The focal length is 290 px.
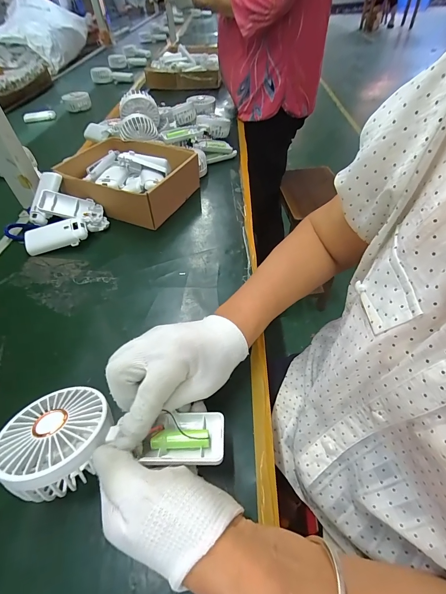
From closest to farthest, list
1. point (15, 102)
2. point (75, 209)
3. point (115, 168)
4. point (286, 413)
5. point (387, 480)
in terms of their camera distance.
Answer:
point (387, 480)
point (286, 413)
point (75, 209)
point (115, 168)
point (15, 102)

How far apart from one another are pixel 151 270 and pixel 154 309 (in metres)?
0.074

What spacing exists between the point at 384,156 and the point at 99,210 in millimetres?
443

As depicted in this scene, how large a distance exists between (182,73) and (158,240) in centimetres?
93.2

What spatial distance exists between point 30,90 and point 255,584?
1454mm

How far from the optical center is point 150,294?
40.7 cm

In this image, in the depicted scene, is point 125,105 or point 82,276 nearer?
point 82,276

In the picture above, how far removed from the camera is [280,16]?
663mm

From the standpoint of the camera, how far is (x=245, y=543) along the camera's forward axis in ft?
0.604

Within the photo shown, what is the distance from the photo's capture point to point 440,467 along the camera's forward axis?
198 millimetres

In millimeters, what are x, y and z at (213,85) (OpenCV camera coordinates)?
(-36, -776, 1064)

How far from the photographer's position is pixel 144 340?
258 mm

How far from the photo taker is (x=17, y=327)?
36.7 cm

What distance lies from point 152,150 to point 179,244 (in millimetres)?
229

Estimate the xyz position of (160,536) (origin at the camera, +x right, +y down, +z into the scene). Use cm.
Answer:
(-3.8, 14.5, 17.5)

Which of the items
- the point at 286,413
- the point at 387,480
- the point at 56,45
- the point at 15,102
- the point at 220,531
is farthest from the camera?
the point at 56,45

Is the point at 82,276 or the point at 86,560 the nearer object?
the point at 86,560

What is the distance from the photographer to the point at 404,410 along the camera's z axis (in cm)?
22.2

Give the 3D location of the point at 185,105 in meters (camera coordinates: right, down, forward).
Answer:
(-0.096, -0.492, 0.744)

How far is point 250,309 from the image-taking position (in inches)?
12.34

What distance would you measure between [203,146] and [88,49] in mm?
1527

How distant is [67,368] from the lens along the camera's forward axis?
1.101 ft

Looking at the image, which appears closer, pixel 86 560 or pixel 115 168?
pixel 86 560
